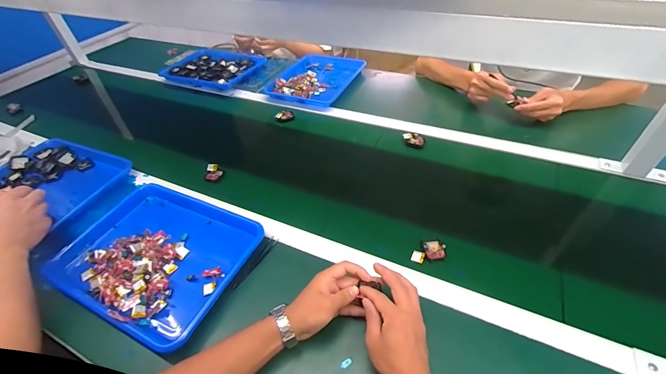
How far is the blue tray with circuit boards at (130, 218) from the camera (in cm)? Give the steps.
Opposite edges: (212, 204), (119, 329)
Actual size ≈ 29.5 cm
Size in the image = √((212 − 119)² + (329 − 204)²) = 156 px
Focal length ≈ 310 px
Distance = focal length × actual size / size in the image = 310 × 29.5 / 156 = 58.6 cm
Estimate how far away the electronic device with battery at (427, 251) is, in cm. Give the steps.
Opposite edges: (411, 256), (446, 254)
Actual size ≈ 6.4 cm
Size in the image = √((446 − 411)² + (256 − 254)²) = 35 px
Distance = focal length × actual size / size in the image = 310 × 6.4 / 35 = 56.7 cm
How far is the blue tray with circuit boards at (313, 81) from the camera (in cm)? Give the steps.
Opposite edges: (261, 92), (365, 62)
Actual size ≈ 35.5 cm
Size in the image = √((365 − 261)² + (92 − 62)²) = 108 px
Distance = focal length × actual size / size in the image = 310 × 35.5 / 108 = 101.9 cm
